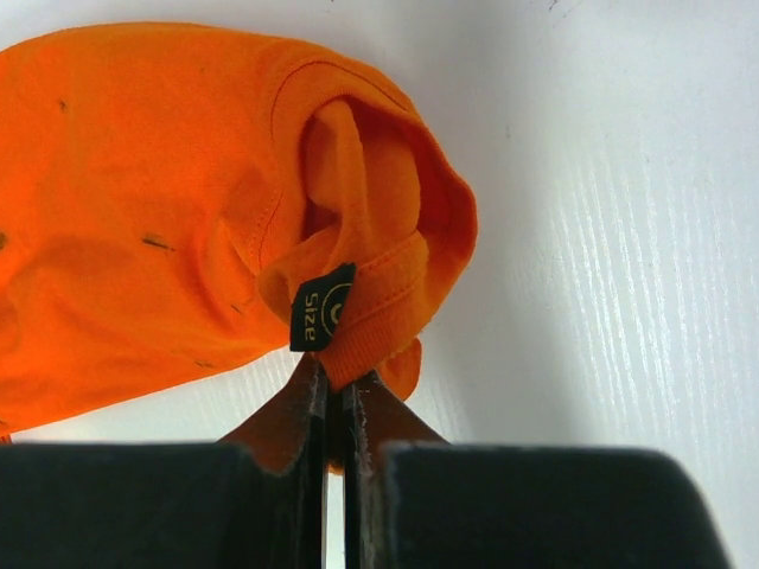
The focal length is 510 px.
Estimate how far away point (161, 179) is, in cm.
24.9
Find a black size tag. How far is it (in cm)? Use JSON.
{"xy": [320, 308], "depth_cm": 11.8}
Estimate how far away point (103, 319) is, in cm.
28.1
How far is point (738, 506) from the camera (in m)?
0.246
